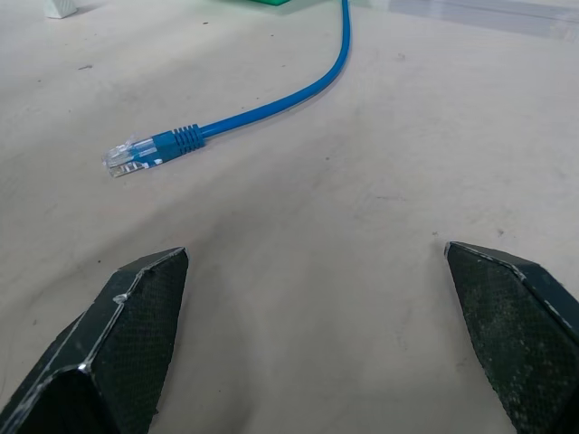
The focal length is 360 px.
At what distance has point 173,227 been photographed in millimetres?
120

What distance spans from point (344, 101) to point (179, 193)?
0.282 ft

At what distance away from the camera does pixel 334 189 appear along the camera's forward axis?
0.127 metres

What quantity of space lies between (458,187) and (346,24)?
0.143 metres

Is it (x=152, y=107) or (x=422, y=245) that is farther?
(x=152, y=107)

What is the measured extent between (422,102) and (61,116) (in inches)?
6.88

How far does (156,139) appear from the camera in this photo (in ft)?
0.473

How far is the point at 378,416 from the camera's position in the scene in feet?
0.263

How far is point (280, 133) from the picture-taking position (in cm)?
15.1

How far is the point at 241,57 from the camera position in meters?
0.208

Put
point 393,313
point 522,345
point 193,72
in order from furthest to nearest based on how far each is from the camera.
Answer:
point 193,72
point 393,313
point 522,345

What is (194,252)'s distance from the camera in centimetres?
11.2

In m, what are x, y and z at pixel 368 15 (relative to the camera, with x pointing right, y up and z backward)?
(0.056, 0.136, -0.237)

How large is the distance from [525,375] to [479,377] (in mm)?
19

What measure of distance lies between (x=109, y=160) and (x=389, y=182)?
110 millimetres

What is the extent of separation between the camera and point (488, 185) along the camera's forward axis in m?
0.123

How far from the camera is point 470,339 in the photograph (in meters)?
0.090

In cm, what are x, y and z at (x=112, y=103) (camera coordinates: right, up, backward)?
(-8.8, 5.9, -18.1)

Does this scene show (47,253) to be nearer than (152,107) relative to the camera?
Yes

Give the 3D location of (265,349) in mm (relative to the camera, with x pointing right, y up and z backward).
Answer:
(-5, -33, -90)

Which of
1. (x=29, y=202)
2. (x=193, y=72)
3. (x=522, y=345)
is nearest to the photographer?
(x=522, y=345)

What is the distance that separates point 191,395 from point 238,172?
8.0 centimetres

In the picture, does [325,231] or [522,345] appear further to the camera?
[325,231]
